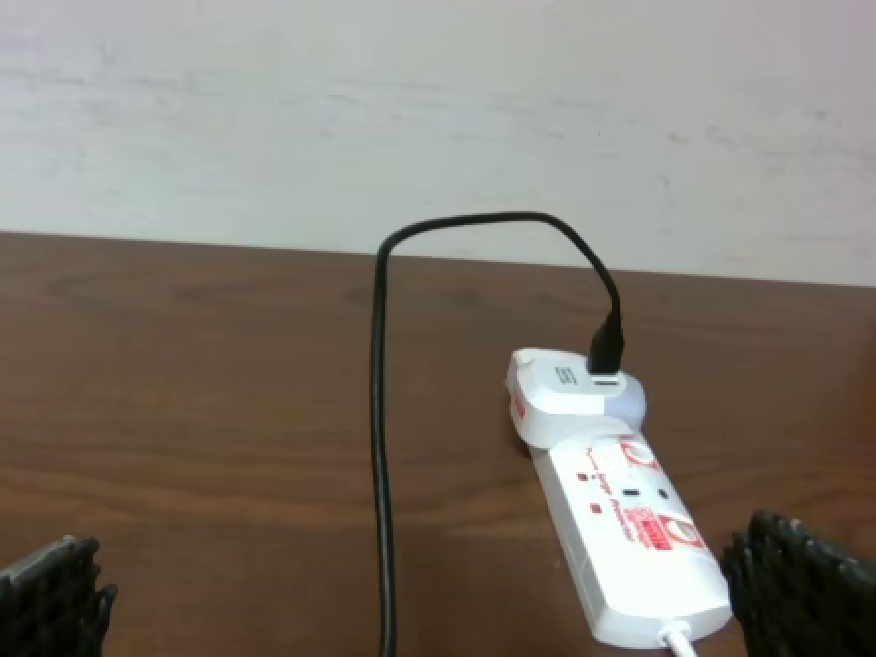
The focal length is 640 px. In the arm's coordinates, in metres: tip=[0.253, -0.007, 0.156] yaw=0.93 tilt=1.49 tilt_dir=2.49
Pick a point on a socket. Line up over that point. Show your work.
Socket: at (634, 531)
Going straight down, the gripper lands: below the image
Gap right in the image: about 0.122 m
Gap up in the image: about 0.154 m
Image right, in the arm's axes = (cos(yaw), sin(yaw)) = (cos(0.93), sin(0.93)) = (0.598, 0.802)
Image up, in the arm's axes = (-sin(yaw), cos(yaw)) = (-0.802, 0.598)
Move = gap right * image right + gap up * image up = 0.122 * (0.598, 0.802) + 0.154 * (-0.802, 0.598) = (-0.051, 0.190) m
Target = tip + move = (0.253, -0.007) + (-0.051, 0.190) = (0.202, 0.183) m
Distance to move = sqrt((-0.051)^2 + 0.190^2) = 0.197 m
Already lined up (within 0.02 m)? 0.197 >= 0.02, so no
